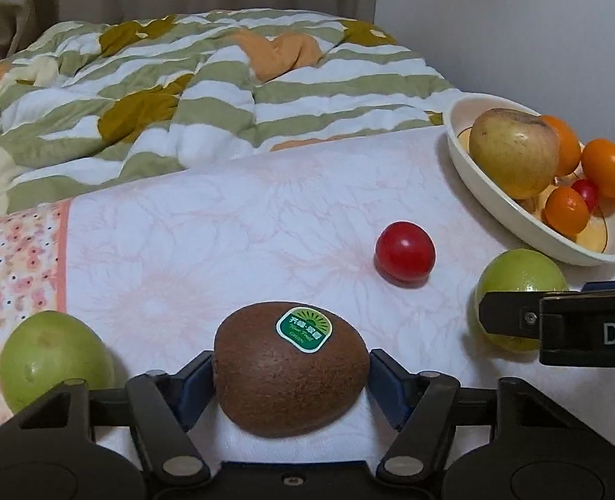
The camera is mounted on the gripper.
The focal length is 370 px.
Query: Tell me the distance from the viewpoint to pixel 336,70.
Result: 75.2 centimetres
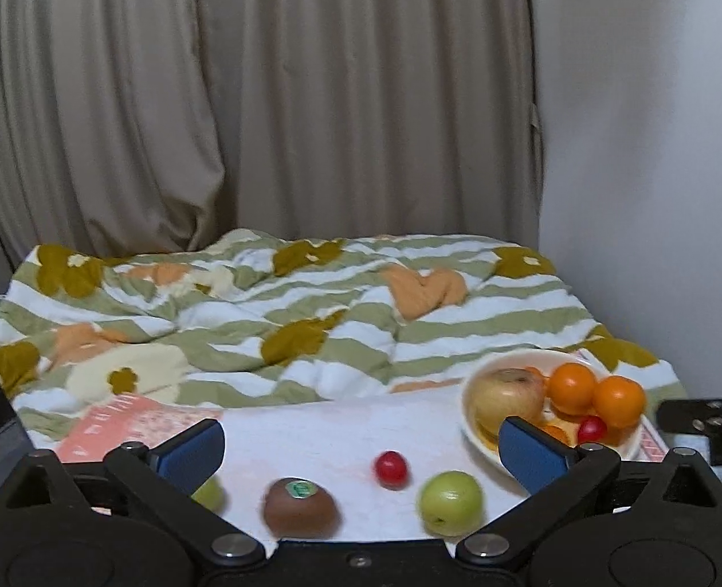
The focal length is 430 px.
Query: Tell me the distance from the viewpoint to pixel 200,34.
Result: 114.2 centimetres
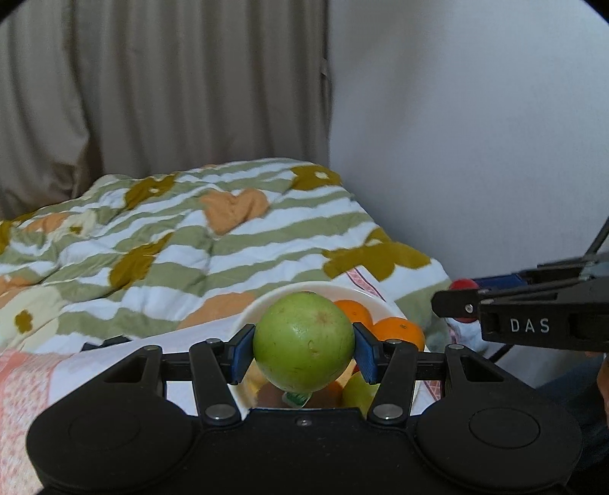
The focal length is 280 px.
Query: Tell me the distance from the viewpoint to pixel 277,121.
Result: 125.6 centimetres
